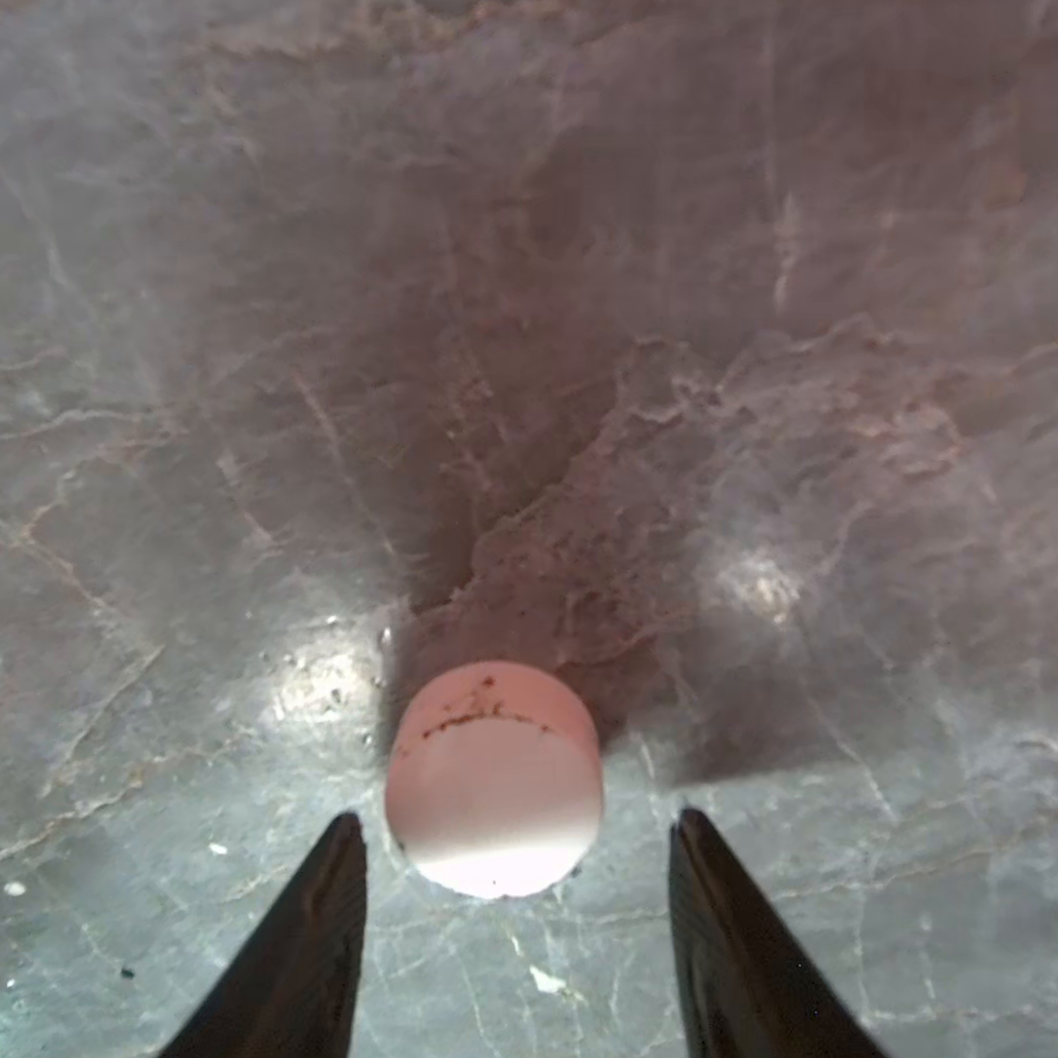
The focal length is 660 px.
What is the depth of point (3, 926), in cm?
11.8
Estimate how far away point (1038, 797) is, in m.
0.105
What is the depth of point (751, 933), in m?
0.070
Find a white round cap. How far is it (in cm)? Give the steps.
Position in the image: (493, 778)
Opposite edges: (387, 779), (603, 779)
Apparent size = 603 - 387 = 216 px
True size ≈ 3.0 cm
Depth = focal length * true size / apparent size = 660 * 3.0 / 216 = 9.2 cm
